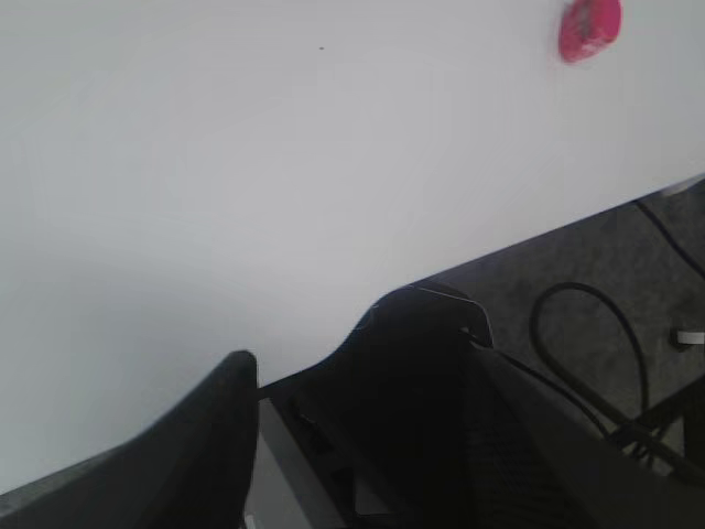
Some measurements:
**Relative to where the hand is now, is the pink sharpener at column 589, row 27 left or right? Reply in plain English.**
To center on the pink sharpener at column 589, row 27, the arm must translate right.

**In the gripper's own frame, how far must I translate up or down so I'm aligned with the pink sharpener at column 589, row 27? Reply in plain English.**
The up/down offset of the pink sharpener at column 589, row 27 from the tool axis, in the end effector's frame, is 7.8 cm up.

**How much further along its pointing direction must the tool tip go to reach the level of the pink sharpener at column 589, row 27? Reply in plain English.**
The forward distance from the fingertips along the tool axis to the pink sharpener at column 589, row 27 is 25.8 cm.

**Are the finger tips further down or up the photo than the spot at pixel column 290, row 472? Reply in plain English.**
In the photo, the finger tips appear further up.

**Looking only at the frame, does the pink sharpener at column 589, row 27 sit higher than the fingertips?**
Yes.

